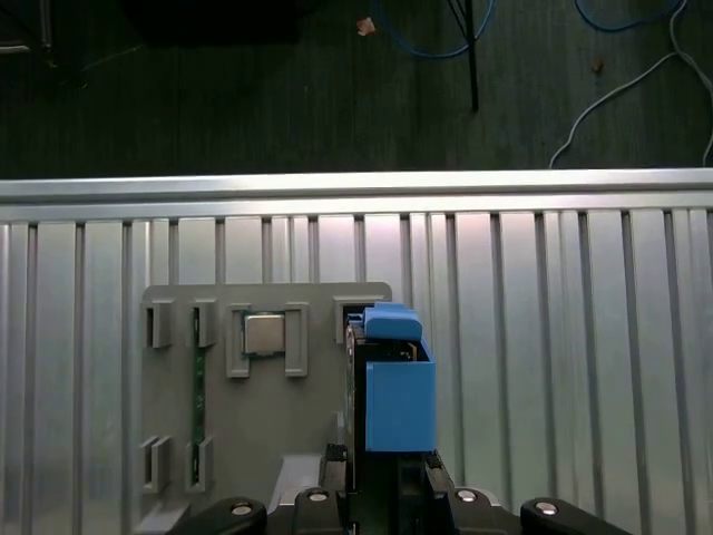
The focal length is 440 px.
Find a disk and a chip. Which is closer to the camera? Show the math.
Disk: pixel (396, 402), depth: about 12.3 cm
Chip: pixel (265, 332), depth: about 35.3 cm
Compare the depths: 12.3 < 35.3
Closer: disk
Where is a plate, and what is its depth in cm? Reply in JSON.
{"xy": [291, 411], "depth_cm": 35.8}
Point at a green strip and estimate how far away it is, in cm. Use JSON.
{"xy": [199, 379], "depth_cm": 34.5}
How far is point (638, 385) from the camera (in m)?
0.378
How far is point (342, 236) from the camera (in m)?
0.378
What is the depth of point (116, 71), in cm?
119.4
